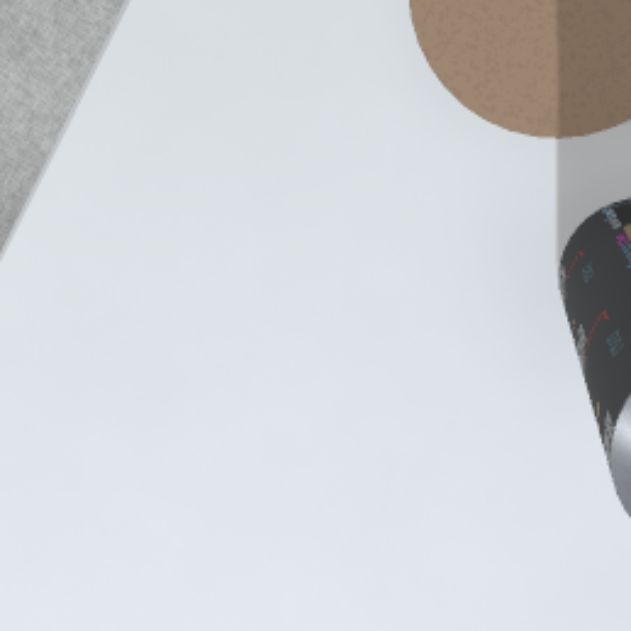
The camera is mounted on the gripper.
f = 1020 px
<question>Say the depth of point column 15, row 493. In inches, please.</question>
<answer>15.5 inches</answer>
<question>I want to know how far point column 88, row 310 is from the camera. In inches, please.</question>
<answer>14.4 inches</answer>
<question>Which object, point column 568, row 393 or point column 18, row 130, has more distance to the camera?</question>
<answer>Point column 18, row 130</answer>
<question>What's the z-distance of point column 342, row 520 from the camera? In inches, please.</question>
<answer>14.9 inches</answer>
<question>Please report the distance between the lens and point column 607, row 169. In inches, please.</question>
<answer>12.7 inches</answer>
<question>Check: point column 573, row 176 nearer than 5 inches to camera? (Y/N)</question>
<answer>N</answer>
